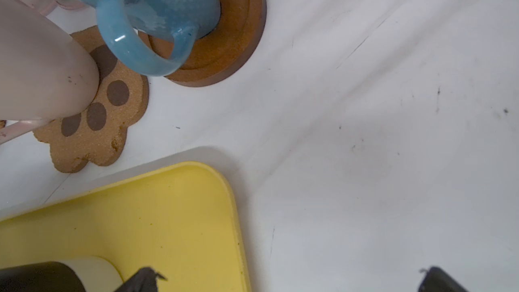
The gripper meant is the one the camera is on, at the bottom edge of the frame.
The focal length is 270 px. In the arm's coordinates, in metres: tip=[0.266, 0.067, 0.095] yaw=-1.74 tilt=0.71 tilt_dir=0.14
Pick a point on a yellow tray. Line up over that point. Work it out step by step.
Yellow tray: pixel (161, 220)
Going straight down, the gripper lands at: (316, 239)
Error right in the image ≈ -0.115 m
Error up in the image ≈ 0.009 m
Image right, in the arm's axes = (cos(yaw), sin(yaw)) = (cos(-1.74), sin(-1.74)) = (-0.168, -0.986)
Image up, in the arm's axes = (-sin(yaw), cos(yaw)) = (0.986, -0.168)
Move = error right × image right + error up × image up = -0.115 × (-0.168, -0.986) + 0.009 × (0.986, -0.168) = (0.028, 0.112) m
Goal = tip + move = (0.266, 0.067) + (0.028, 0.112) = (0.294, 0.179) m
Length of the move = √(0.028² + 0.112²) = 0.115 m
Lined up already (within 0.02 m)? 0.115 ≥ 0.02, so no
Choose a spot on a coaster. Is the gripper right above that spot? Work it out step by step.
Coaster: pixel (223, 50)
Going straight down, the gripper lands at: (316, 239)
Error right in the image ≈ -0.066 m
Error up in the image ≈ 0.127 m
Image right, in the arm's axes = (cos(yaw), sin(yaw)) = (cos(-1.74), sin(-1.74)) = (-0.168, -0.986)
Image up, in the arm's axes = (-sin(yaw), cos(yaw)) = (0.986, -0.168)
Move = error right × image right + error up × image up = -0.066 × (-0.168, -0.986) + 0.127 × (0.986, -0.168) = (0.136, 0.044) m
Goal = tip + move = (0.266, 0.067) + (0.136, 0.044) = (0.402, 0.111) m
Length of the move = √(0.136² + 0.044²) = 0.143 m
Lined up (within 0.02 m)? 0.143 ≥ 0.02, so no
